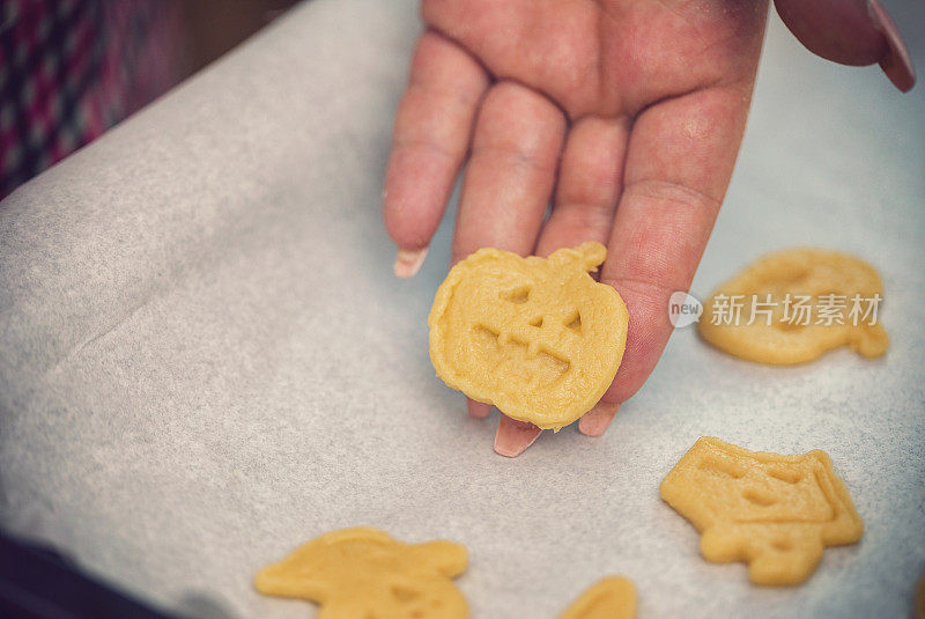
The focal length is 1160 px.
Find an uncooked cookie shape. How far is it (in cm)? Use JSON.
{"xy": [762, 507], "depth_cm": 26.0}
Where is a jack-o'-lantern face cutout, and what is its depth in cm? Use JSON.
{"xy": [530, 333], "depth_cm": 28.0}
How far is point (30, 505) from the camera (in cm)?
24.5
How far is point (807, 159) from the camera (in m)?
0.40
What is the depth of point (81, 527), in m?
0.25
